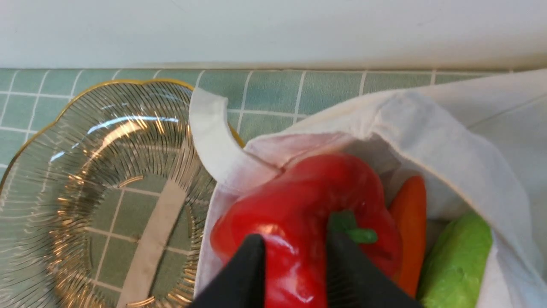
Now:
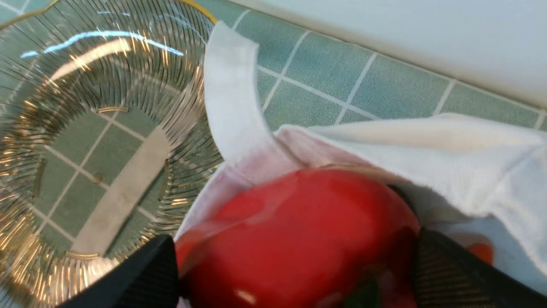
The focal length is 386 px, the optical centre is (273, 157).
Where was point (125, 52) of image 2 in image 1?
[127, 134]
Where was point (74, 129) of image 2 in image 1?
[104, 206]
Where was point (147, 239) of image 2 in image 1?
[182, 268]
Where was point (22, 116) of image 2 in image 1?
[59, 211]
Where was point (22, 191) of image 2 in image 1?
[77, 269]
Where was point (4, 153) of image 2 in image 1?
[54, 244]
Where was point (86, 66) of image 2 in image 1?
[99, 155]
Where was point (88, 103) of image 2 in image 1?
[109, 183]
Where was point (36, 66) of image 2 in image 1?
[59, 168]
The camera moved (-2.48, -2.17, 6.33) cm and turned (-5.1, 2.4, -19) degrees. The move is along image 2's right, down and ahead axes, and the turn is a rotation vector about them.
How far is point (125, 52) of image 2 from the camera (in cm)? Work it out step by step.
In image 1: (127, 134)
Lens distortion: small
Without the rotation = (127, 134) rotated by (5.1, -2.4, 19) degrees = (128, 49)
Disparity in x = 128 - 125 = 3 px, too small to triangulate
Depth by eye ≈ 29.0 cm
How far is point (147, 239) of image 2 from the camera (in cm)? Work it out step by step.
In image 1: (182, 268)
Lens distortion: small
Without the rotation = (182, 268) rotated by (5.1, -2.4, 19) degrees = (141, 196)
Disparity in y = 196 - 239 = -43 px
Pixels from centre = 196 - 157 = 39 px
Depth = (focal length * move down - pixels from centre * move ahead) / disparity = (386 * (-2.17) - 39 * 6.33) / (-43) = (-837.62 - 246.87) / (-43) = -1084.49 / (-43) = 25.2 cm
